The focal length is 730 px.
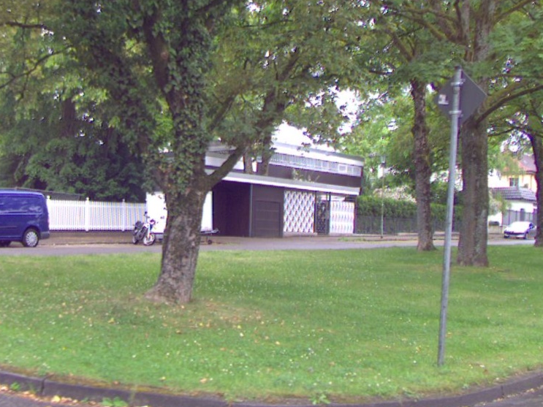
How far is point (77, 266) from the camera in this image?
14.0 m

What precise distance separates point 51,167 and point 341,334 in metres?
24.0

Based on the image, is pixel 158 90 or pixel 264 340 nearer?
pixel 264 340

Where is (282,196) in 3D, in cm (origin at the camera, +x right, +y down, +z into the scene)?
(51, -36, 4324)

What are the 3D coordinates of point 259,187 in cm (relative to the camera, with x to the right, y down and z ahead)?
(-73, -87, 4148)

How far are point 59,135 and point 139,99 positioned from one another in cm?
2264

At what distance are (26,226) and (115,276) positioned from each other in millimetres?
10434

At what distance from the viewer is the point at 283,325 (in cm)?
952

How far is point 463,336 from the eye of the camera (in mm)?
10065

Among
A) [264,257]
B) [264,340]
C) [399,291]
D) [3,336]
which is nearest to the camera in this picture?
[3,336]

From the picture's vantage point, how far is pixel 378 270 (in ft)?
57.3

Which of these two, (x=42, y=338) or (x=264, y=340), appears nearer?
(x=42, y=338)

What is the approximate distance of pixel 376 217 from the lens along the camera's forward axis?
52587mm

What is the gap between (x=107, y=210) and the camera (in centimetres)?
3191

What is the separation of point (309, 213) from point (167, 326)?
37.4m

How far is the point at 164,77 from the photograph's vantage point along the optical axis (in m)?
9.77

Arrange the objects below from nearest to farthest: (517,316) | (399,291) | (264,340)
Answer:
(264,340)
(517,316)
(399,291)

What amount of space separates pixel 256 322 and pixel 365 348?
1.55 metres

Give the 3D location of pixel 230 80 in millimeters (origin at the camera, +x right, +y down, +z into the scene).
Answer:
(-691, -1939, 12111)

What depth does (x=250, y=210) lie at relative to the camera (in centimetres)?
4099

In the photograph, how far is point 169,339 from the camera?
7939 millimetres

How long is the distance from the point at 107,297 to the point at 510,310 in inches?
278

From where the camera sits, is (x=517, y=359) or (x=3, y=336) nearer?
(x=3, y=336)
